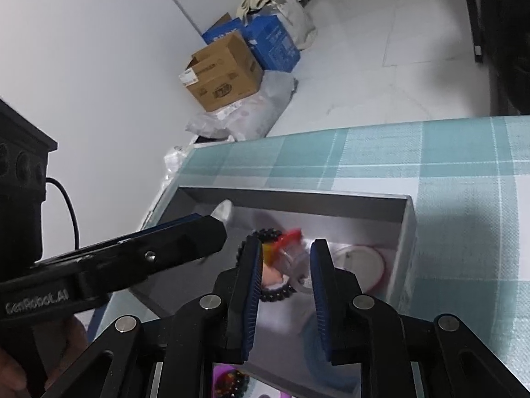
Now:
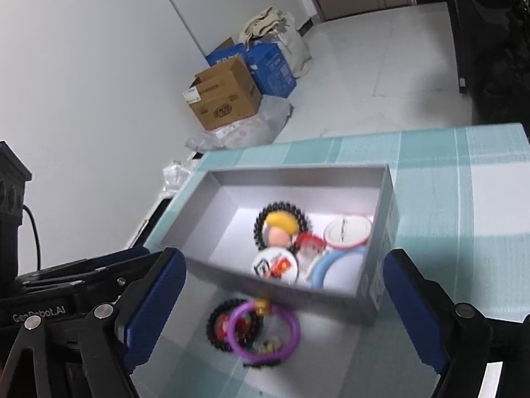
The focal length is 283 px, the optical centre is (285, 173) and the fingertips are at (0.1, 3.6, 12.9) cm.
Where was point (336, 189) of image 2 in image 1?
[342, 218]
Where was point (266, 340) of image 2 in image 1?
out of view
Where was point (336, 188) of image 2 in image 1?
[342, 217]
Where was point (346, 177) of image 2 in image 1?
[355, 206]
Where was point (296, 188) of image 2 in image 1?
[285, 212]
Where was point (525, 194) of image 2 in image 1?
out of view
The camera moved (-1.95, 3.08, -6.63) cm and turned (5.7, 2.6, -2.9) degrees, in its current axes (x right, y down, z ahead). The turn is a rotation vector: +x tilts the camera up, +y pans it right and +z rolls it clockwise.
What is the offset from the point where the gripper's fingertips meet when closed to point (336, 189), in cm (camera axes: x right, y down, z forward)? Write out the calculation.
In image 1: (342, 218)
Lens distortion: small
Corrected for the turn = (342, 218) rotated by (-5.7, -2.6, 2.9) degrees = (327, 250)
Shift in y = 250 - 189 = 61 px
Pixels from centre = 250 - 173 = 77 px
Depth = (focal length · move down - pixels from centre · move ahead) / shift = (283 · 3.08 - 77 · (-6.63)) / 61 = (871.64 - (-510.51)) / 61 = 1382.15 / 61 = 22.7 cm
Right of the camera = (x - centre x) · depth / focal length = (336 - 285) · 22.7 / 283 = 4.1 cm
Down from the camera = (y - centre y) · depth / focal length = (189 - 173) · 22.7 / 283 = 1.3 cm
From the fingertips = (right, down, depth) - fingertips = (4.1, 1.3, 22.7) - (0.1, 3.6, 12.9) = (4.0, -2.3, 9.8) cm
Between the fingers? no
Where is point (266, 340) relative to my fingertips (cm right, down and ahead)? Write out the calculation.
In image 1: out of view, so can't triangulate
Depth by eye ≈ 19.0 cm
Right of the camera ≈ -1.4 cm
Down from the camera ≈ 12.8 cm
From the fingertips = (right, down, depth) - fingertips = (-1.4, 12.8, 19.0) - (0.1, 3.6, 12.9) = (-1.5, 9.2, 6.1) cm
Between the fingers? no
